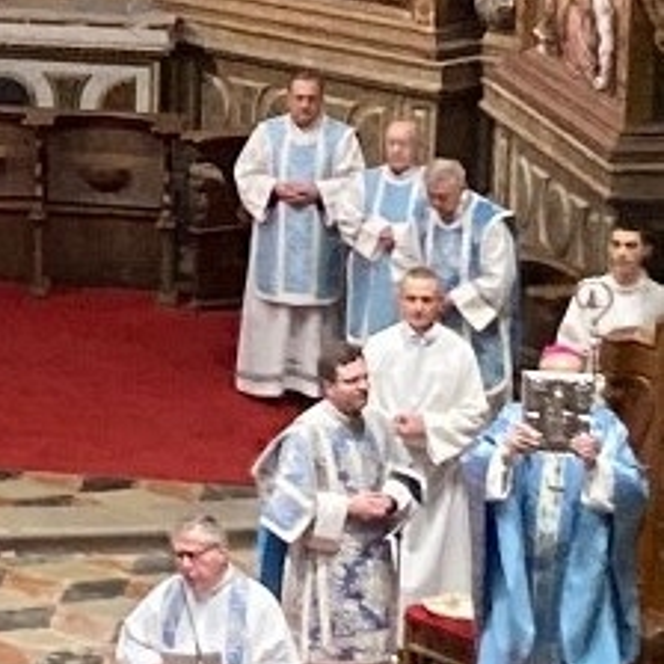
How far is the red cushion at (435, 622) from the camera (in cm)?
1473.4
